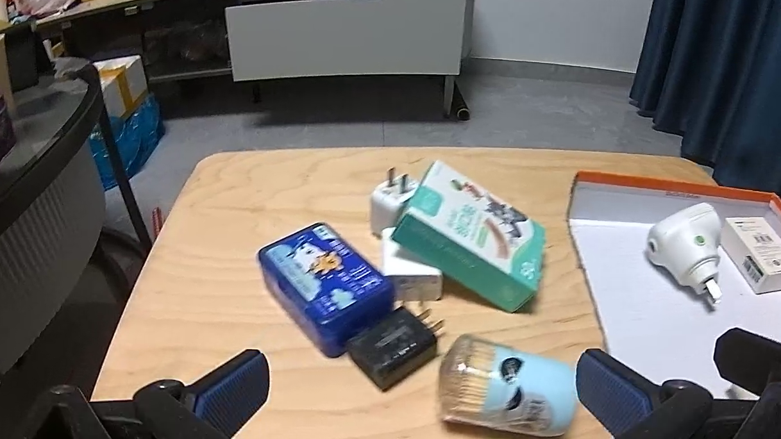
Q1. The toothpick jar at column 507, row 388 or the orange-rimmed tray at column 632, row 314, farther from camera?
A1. The orange-rimmed tray.

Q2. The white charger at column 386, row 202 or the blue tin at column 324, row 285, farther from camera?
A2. The white charger.

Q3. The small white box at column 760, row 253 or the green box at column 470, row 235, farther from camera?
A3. The small white box.

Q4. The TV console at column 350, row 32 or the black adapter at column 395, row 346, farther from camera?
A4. The TV console.

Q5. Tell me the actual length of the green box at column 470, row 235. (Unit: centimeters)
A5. 9.2 centimeters.

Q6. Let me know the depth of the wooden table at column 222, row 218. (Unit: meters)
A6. 0.338 meters.

